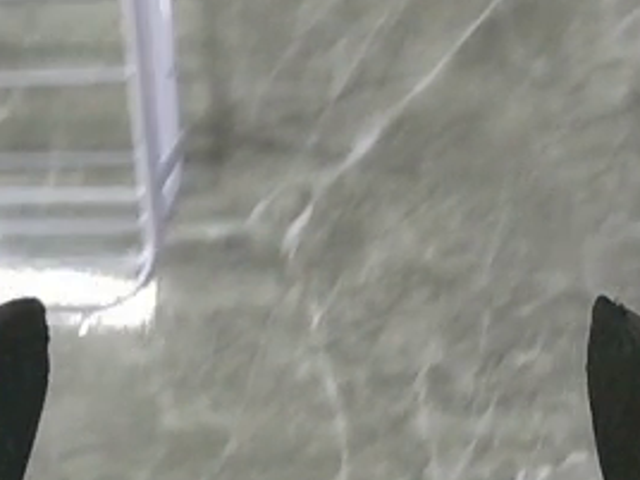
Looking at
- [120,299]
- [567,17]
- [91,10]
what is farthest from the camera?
[120,299]

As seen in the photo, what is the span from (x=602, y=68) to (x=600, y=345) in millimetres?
205

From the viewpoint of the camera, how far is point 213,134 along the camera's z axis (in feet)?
1.132

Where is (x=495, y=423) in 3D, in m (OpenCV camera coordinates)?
(0.067, 0.069, 0.357)

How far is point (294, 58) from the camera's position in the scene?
0.335 m

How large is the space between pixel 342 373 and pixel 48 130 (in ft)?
0.471

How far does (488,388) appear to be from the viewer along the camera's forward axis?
0.354m

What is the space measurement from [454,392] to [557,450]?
4.5 cm

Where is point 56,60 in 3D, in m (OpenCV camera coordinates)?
(-0.097, -0.066, 0.346)

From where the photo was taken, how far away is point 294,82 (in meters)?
0.337

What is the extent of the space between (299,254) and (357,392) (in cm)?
5.8

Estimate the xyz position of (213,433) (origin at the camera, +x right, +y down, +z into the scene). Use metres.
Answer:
(-0.042, 0.076, 0.373)

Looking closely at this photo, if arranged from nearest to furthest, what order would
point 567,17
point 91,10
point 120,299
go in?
point 567,17 → point 91,10 → point 120,299

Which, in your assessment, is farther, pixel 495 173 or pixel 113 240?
pixel 113 240

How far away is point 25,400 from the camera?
14.1cm

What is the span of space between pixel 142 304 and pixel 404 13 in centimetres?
14.8

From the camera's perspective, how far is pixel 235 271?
356 millimetres

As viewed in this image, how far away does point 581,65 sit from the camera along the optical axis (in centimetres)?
32.2

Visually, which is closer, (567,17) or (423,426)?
(567,17)

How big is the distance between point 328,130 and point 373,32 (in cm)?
3.8

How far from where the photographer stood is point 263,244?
13.86 inches

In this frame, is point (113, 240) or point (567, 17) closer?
point (567, 17)

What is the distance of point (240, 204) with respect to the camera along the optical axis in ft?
1.148
